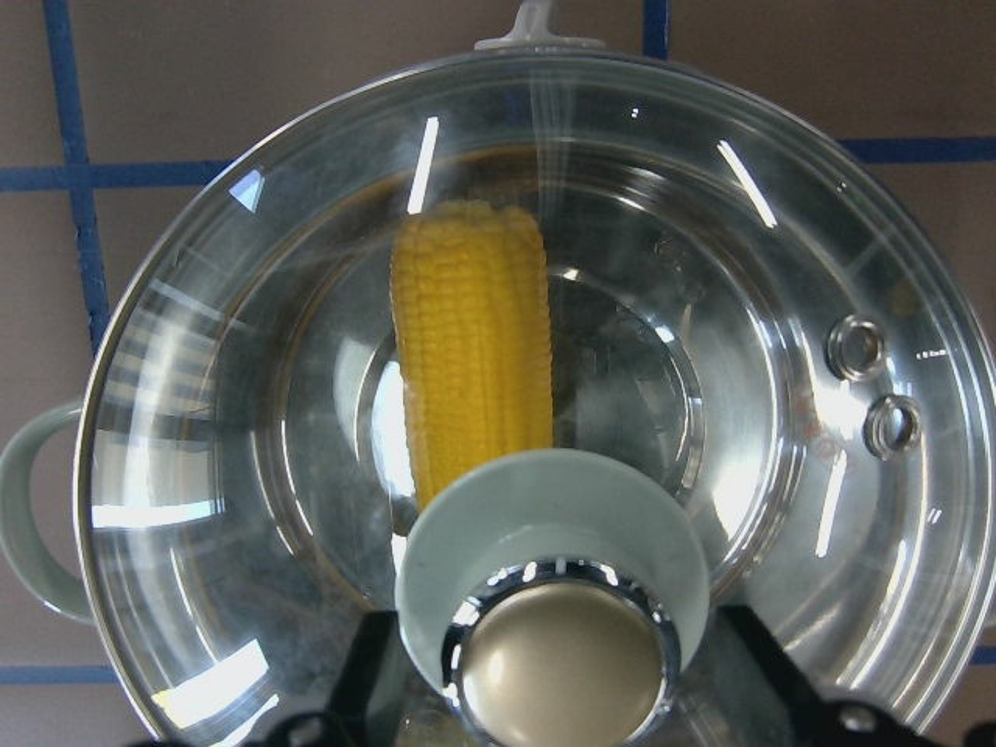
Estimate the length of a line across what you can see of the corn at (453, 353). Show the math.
Actual size ≈ 4.7 cm
Edges: (401, 359), (549, 342)
Size in pixels = √((549 − 401)² + (359 − 342)²) = 149 px
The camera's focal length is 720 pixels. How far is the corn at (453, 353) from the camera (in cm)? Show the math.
Depth = focal length × actual size ÷ size in pixels = 720 × 4.7 ÷ 149 = 22.7 cm
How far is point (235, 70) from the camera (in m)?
0.289
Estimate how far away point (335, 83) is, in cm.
29.0
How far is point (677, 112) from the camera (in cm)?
17.6
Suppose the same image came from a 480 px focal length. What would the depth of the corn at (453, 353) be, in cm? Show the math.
Depth = focal length × actual size ÷ size in pixels = 480 × 4.7 ÷ 149 = 15.1 cm
